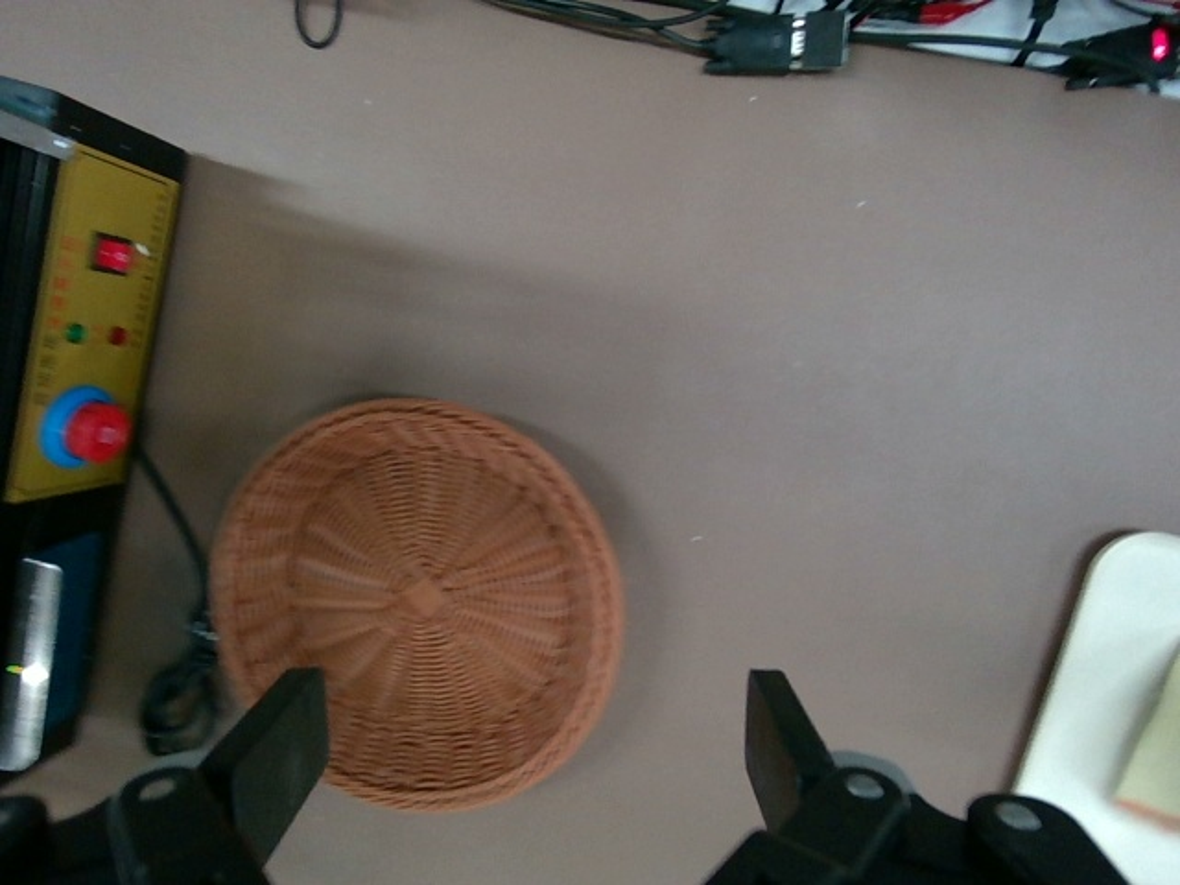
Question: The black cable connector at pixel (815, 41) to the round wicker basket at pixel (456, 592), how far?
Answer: approx. 0.446 m

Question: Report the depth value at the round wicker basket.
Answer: approx. 0.526 m

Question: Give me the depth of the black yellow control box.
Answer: approx. 0.442 m

